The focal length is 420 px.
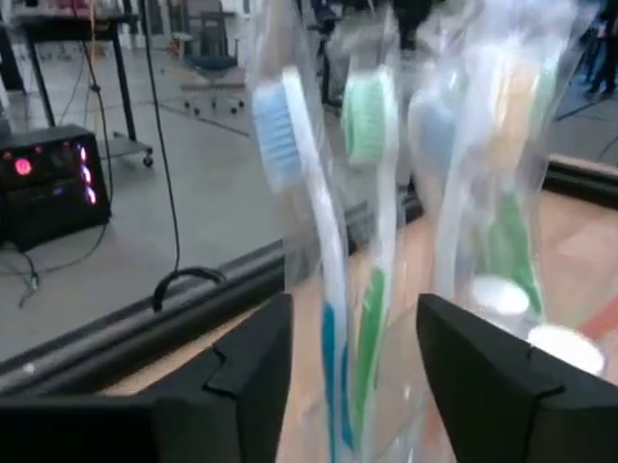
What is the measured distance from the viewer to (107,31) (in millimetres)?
2600

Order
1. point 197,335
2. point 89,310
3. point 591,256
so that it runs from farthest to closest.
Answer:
point 89,310 > point 591,256 > point 197,335

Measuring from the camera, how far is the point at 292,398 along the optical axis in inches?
8.95

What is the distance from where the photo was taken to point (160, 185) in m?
2.652

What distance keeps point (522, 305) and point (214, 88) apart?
16.397 feet

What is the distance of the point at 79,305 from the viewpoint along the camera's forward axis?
1609 mm

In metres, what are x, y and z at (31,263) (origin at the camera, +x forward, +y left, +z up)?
(1.861, 1.237, -0.141)

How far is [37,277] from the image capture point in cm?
177.2

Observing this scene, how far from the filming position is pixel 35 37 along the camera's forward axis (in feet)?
7.816

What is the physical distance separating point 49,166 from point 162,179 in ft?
2.706

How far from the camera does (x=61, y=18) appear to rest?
2389 mm

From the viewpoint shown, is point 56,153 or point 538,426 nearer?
point 538,426

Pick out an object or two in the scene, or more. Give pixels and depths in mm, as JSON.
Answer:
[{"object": "wrapped blue toothbrush", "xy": [331, 322], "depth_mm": 115}]

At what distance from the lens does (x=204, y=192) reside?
258.3 cm

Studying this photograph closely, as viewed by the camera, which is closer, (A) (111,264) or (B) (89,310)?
(B) (89,310)

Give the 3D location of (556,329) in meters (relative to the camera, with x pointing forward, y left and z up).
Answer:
(0.136, -0.082, -0.033)

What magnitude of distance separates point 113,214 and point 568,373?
2.493 metres

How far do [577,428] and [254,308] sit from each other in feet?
0.846
